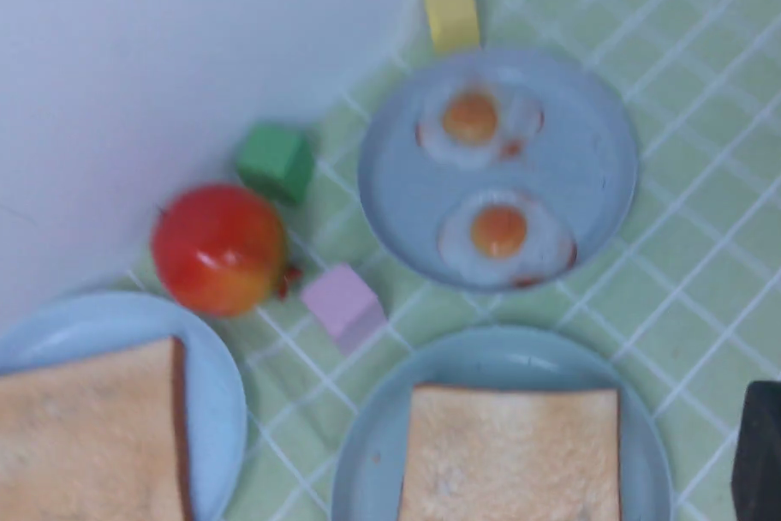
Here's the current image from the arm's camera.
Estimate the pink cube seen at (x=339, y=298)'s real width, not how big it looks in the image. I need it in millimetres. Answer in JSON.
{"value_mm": 34}
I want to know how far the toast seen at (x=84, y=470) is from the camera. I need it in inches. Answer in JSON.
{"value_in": 17.0}
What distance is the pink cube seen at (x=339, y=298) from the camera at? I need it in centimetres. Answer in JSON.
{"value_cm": 46.0}
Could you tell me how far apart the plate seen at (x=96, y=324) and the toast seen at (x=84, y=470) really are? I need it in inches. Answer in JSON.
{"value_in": 3.6}
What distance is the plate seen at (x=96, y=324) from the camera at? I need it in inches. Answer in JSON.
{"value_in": 18.8}
